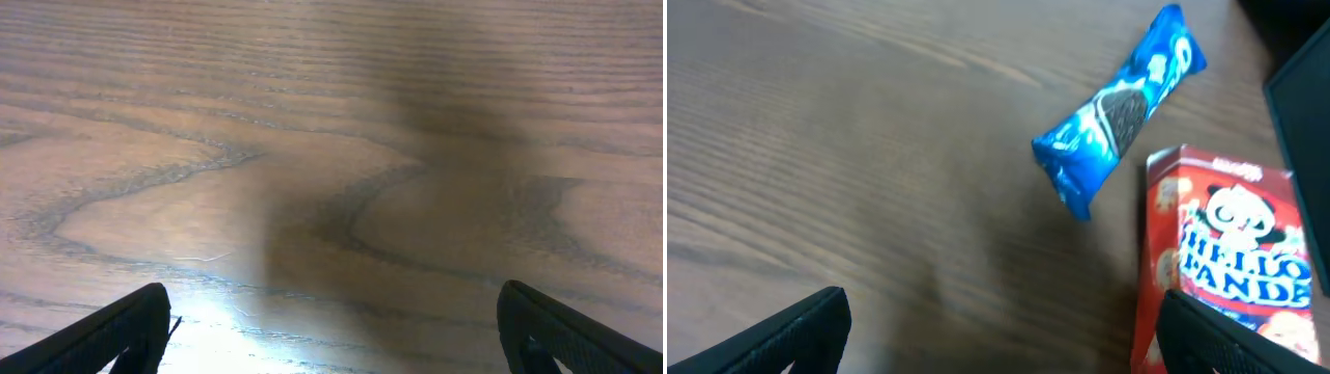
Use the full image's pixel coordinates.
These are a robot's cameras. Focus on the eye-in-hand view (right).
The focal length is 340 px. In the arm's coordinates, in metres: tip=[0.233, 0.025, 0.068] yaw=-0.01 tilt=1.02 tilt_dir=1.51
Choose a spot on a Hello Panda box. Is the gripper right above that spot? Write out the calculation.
Hello Panda box: at (1222, 250)
Going straight down, the gripper lands at: (982, 345)
Offset right in the picture ~ 0.105 m
Offset up in the picture ~ 0.035 m
Picture right, in the arm's axes = (cos(yaw), sin(yaw)) = (cos(-0.01), sin(-0.01)) = (1.000, -0.010)
Picture up, in the arm's axes = (-sin(yaw), cos(yaw)) = (0.010, 1.000)
Move = offset right * picture right + offset up * picture up = 0.105 * (1.000, -0.010) + 0.035 * (0.010, 1.000) = (0.105, 0.034) m
Target = tip + move = (0.233, 0.025) + (0.105, 0.034) = (0.338, 0.059) m
Distance to move = sqrt(0.105**2 + 0.034**2) = 0.110 m
Lined up (within 0.02 m)? 0.110 >= 0.02, so no
